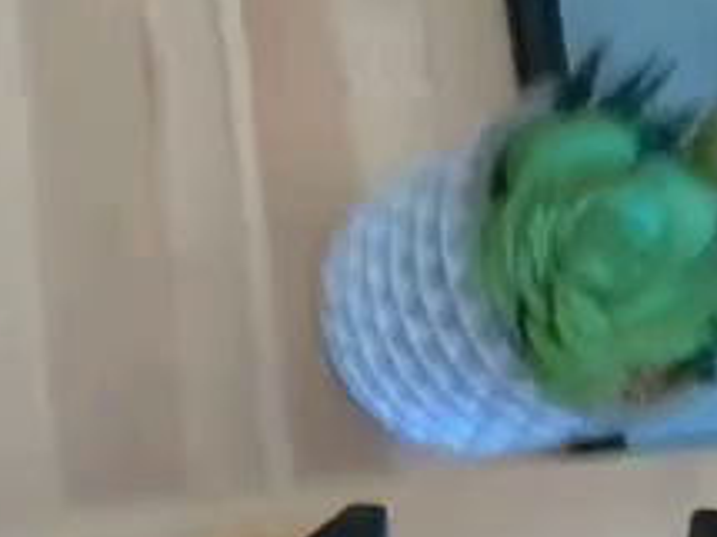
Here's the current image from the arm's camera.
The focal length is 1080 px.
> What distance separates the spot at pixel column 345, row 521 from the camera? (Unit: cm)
9.9 centimetres
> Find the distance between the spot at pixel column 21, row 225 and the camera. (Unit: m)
0.426 metres
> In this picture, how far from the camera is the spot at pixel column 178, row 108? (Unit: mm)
466 millimetres
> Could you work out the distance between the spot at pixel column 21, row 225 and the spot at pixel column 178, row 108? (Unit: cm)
8.3 centimetres
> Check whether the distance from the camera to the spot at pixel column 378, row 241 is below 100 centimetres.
Yes
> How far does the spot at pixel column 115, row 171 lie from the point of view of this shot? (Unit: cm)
44.7 centimetres
